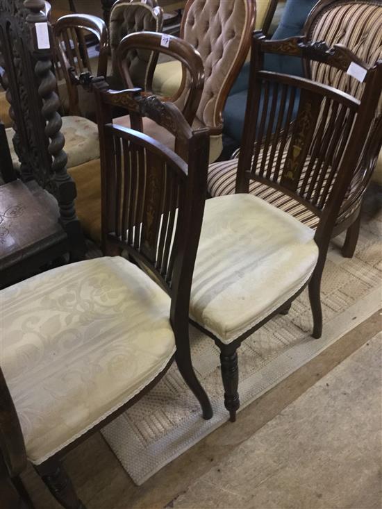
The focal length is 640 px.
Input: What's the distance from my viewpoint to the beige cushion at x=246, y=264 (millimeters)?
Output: It's about 1956 mm away.
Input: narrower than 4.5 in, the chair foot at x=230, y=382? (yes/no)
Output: Yes.
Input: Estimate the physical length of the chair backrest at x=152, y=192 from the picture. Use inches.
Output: Probably 25.4 in.
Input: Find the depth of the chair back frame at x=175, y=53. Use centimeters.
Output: Close to 219.9 cm.
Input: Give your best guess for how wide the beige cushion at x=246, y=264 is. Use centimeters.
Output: That'd be about 42.7 cm.
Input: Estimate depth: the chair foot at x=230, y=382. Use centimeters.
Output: Roughly 196.0 cm from the viewpoint.
